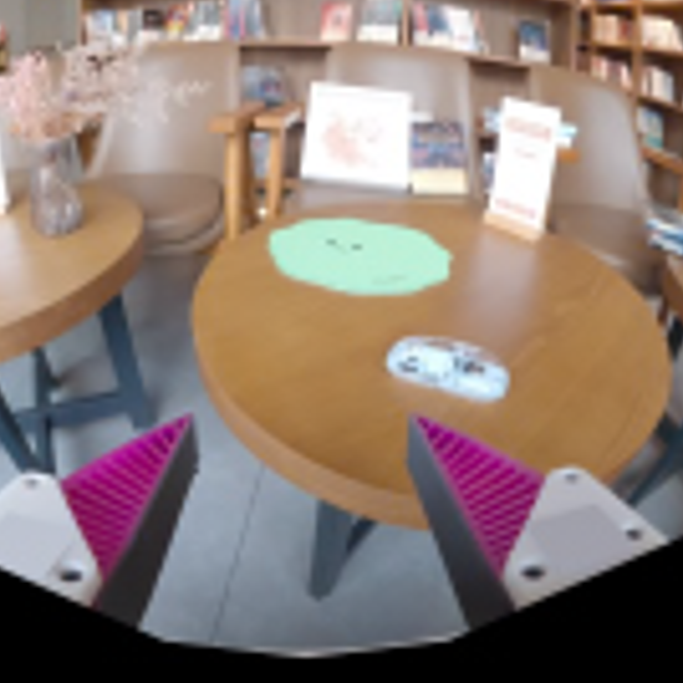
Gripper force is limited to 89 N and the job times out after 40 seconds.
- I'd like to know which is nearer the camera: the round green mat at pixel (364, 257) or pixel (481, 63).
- the round green mat at pixel (364, 257)
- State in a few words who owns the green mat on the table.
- Can't tell from the photo
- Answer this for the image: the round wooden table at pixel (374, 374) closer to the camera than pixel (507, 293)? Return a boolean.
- true
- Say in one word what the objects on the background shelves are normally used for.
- Reading
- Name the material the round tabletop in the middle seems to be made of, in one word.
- Wood
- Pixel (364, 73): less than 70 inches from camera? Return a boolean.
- true
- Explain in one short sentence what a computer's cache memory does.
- It keeps frequently used data close at hand so the processor can reach it faster.
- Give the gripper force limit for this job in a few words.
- 89 N
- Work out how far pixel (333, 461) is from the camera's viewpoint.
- about 13.0 inches
